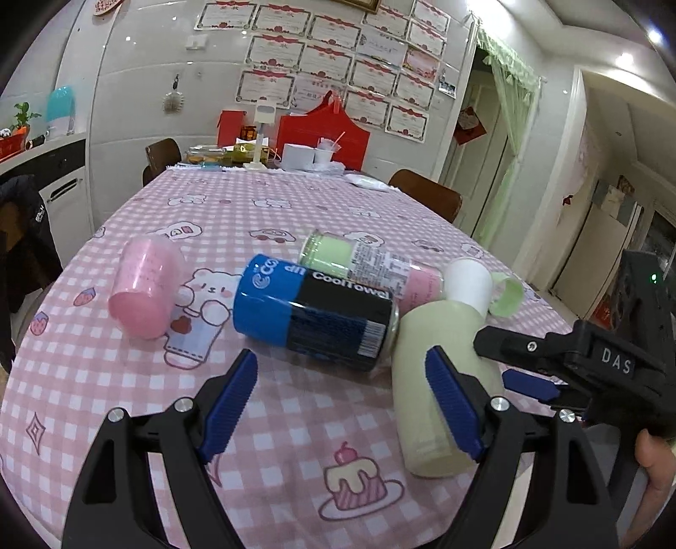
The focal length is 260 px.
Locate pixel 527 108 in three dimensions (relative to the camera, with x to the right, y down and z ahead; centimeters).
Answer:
(154.4, -143.4, 136.1)

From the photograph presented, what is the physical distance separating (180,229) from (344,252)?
259 millimetres

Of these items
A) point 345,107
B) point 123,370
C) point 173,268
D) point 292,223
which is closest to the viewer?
point 123,370

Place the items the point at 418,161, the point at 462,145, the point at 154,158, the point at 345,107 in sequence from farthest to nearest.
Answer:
1. the point at 462,145
2. the point at 418,161
3. the point at 345,107
4. the point at 154,158

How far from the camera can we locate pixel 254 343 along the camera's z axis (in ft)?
0.660

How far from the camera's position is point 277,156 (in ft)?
3.346

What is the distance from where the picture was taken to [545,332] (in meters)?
0.326

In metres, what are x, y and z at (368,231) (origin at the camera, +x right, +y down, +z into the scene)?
(0.053, -0.095, 0.478)

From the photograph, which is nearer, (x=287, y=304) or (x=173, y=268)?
(x=287, y=304)

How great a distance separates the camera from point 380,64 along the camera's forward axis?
102.5 centimetres

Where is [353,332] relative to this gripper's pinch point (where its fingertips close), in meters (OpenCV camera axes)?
(0.009, -0.002, 0.037)

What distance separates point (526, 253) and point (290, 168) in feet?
6.604

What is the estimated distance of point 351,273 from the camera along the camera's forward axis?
8.86 inches

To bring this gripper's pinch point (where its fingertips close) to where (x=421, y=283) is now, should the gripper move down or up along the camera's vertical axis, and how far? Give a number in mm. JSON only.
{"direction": "up", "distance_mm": 34}

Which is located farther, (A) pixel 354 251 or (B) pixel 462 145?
(B) pixel 462 145

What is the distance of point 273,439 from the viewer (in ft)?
0.451

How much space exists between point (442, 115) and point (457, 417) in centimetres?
175.6

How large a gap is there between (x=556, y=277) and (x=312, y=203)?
11.568ft

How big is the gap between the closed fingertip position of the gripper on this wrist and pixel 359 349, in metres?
0.042

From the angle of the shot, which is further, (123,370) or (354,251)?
(354,251)

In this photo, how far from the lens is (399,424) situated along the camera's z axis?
0.452 ft

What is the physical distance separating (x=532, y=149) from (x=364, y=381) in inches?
96.77

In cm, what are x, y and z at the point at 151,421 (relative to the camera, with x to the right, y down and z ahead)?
(-6.3, 4.6, 6.1)

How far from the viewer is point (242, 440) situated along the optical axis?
131 millimetres

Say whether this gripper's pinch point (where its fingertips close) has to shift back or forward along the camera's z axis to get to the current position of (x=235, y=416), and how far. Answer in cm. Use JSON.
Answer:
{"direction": "back", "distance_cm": 4.8}

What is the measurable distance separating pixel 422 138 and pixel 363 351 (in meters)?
1.595

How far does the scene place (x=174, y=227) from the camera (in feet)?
1.079
